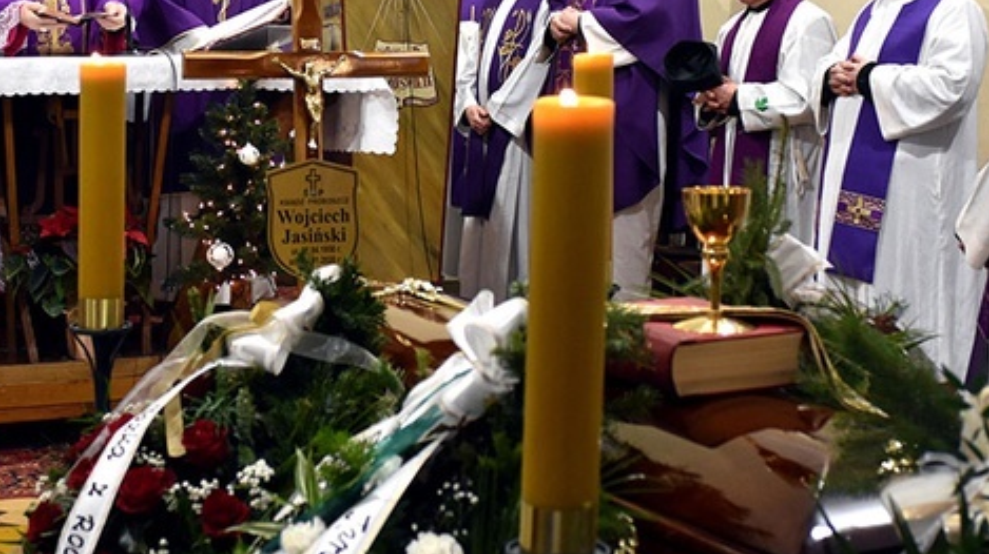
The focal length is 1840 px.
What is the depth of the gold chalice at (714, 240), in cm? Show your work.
Opposite edges: (716, 185), (710, 334)
Actual size ≈ 13.3 cm
Size in the image = √((716 - 710)² + (334 - 185)²) = 149 px
Distance from the camera = focal length × actual size / size in the image = 1840 × 13.3 / 149 = 164.2 cm
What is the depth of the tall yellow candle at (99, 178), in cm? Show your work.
Opposite edges: (104, 60), (100, 331)
Actual size ≈ 27.8 cm
Size in the image = √((104 - 100)² + (331 - 60)²) = 271 px
Distance from the camera = focal length × actual size / size in the image = 1840 × 27.8 / 271 = 188.8 cm
